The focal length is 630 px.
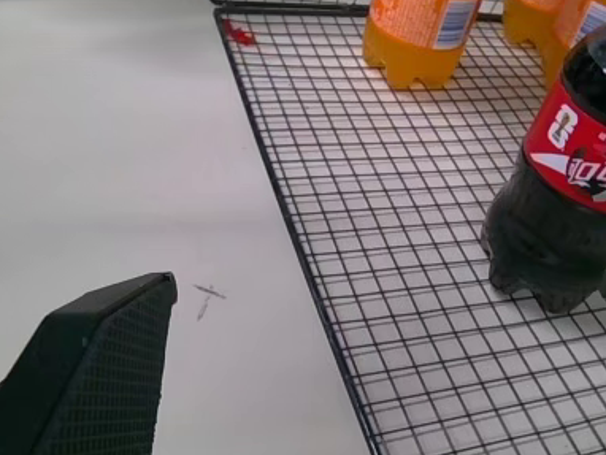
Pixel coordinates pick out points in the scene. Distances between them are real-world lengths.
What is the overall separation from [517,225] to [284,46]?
0.210 meters

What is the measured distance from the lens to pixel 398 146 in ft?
1.159

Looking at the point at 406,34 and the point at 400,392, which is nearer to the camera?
the point at 400,392

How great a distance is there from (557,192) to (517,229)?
27mm

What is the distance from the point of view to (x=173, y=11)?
1.340ft

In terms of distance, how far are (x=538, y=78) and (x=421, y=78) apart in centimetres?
10.0

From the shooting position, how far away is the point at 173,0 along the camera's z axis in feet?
1.371

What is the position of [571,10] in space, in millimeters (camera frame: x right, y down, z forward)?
(166, -134, 382)

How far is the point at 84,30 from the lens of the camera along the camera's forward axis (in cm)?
37.6

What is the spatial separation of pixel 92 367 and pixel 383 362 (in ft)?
0.636

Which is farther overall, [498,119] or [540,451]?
[498,119]

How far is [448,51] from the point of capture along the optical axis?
1.220ft

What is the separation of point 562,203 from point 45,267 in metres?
0.208

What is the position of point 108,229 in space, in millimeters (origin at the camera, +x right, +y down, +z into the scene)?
(-83, 1, 274)

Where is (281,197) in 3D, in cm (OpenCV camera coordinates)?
(-1.0, -1.4, 30.7)

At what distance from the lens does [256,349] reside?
0.245 meters

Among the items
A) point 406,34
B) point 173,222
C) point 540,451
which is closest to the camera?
point 540,451

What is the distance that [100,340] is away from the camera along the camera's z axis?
0.240ft

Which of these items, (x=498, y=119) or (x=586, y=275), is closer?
(x=586, y=275)

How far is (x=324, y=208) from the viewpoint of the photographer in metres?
0.308

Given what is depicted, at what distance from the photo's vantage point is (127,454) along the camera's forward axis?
0.079 metres

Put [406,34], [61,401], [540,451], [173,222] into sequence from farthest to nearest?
1. [406,34]
2. [173,222]
3. [540,451]
4. [61,401]

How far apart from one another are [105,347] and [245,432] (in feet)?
0.514
